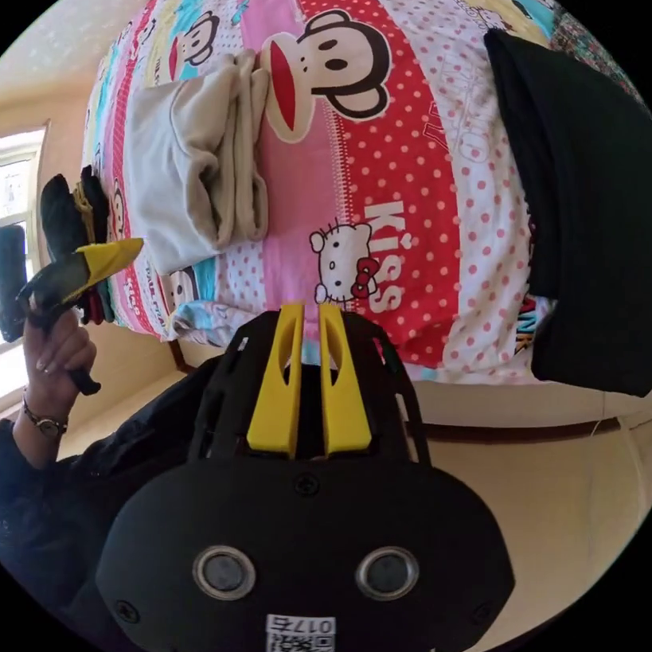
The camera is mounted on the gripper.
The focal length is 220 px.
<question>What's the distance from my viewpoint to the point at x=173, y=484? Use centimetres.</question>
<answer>That's 4.0 cm.</answer>
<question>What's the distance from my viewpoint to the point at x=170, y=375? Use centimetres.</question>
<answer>That's 152.7 cm.</answer>
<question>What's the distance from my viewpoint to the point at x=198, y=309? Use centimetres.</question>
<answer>That's 30.9 cm.</answer>
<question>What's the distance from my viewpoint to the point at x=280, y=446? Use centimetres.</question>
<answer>That's 5.9 cm.</answer>
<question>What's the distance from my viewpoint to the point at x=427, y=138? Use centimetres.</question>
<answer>That's 15.2 cm.</answer>
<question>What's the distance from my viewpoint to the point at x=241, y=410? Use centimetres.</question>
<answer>That's 6.6 cm.</answer>
